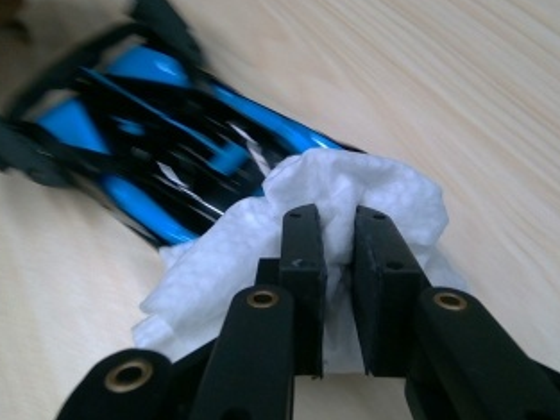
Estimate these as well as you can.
The estimated distance from pixel column 324, row 99 to the crumpled white wipe located at column 328, row 210 is 3.9 inches.
Between pixel column 419, row 147 and the crumpled white wipe located at column 328, row 210, the one that comes first in depth is the crumpled white wipe located at column 328, row 210.
Relative to the camera, pixel column 86, row 294 sits at a depth of 5.5 inches.
From where the picture was taken, pixel column 324, row 99 is about 7.0 inches away.
Between pixel column 492, row 233 and pixel column 231, row 77, the object deeper in the scene is pixel column 231, row 77.
